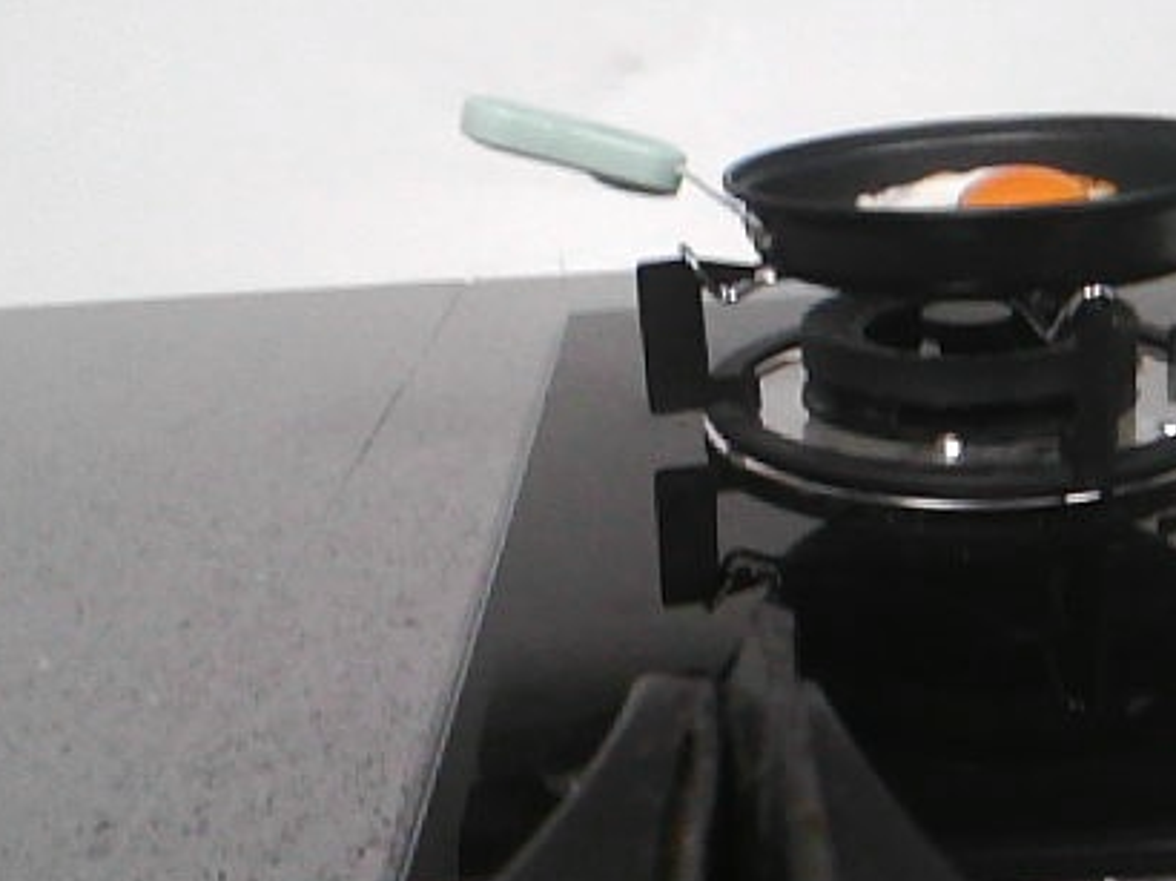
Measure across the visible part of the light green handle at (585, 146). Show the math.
Actual size: about 6.4 cm
Edges: (461, 111), (682, 175)
Size in the image = sqrt((682 - 461)^2 + (175 - 111)^2) = 230 px
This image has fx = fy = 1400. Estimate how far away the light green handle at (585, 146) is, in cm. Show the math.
Distance from the camera = focal length * actual size / size in the image = 1400 * 6.4 / 230 = 39.0 cm
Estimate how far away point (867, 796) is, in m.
0.10
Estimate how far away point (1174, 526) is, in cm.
38.3
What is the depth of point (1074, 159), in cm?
49.8
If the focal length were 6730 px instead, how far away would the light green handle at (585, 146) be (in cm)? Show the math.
Distance from the camera = focal length * actual size / size in the image = 6730 * 6.4 / 230 = 187.3 cm
